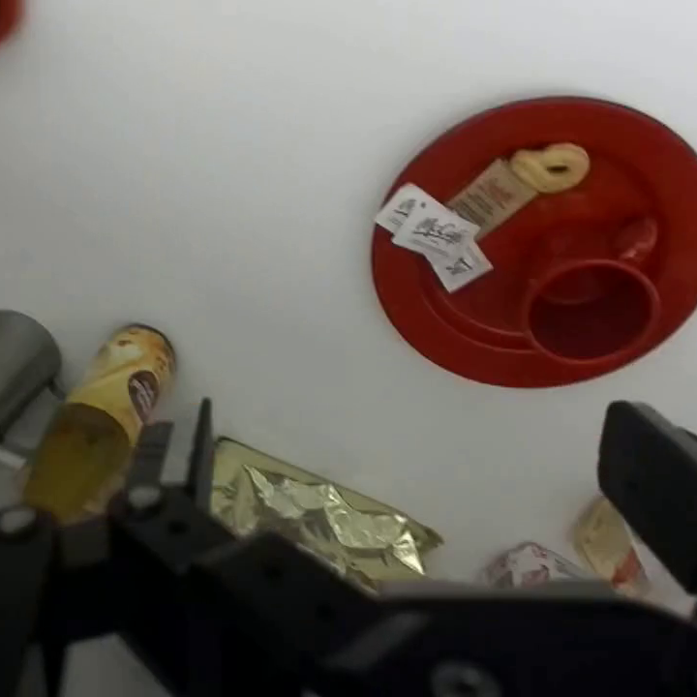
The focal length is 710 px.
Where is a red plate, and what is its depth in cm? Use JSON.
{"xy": [649, 180], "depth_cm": 52.3}
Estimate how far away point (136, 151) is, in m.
0.625
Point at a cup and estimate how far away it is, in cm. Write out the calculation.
Location: (584, 332)
Edge pixels: (591, 258), (591, 363)
Size in the image = 363 − 258 = 105 px
Real size ≈ 8.5 cm
Distance from the camera = focal length × real size ÷ size in the image = 710 × 8.5 ÷ 105 = 57.5 cm
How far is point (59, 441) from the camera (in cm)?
66.3
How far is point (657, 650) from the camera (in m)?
0.088
